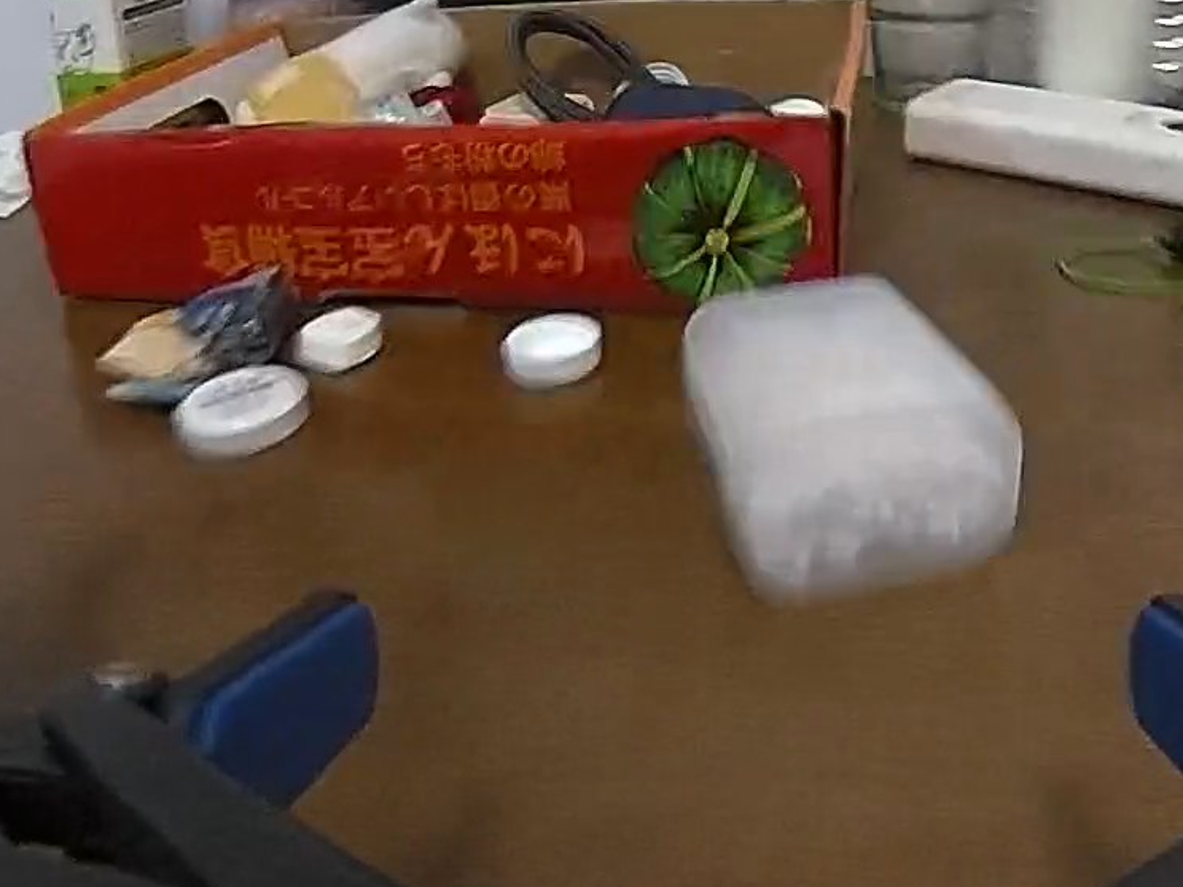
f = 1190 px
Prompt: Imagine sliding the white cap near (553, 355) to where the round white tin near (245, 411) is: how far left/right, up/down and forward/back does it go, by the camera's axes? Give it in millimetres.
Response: left 90, then down 16, then back 31

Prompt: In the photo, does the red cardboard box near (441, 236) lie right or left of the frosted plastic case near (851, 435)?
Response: left

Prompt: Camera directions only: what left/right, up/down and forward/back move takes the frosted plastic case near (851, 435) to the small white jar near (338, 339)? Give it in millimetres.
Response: left 161, then up 19, then forward 116

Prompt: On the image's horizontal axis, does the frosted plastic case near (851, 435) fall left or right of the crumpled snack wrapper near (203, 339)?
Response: right

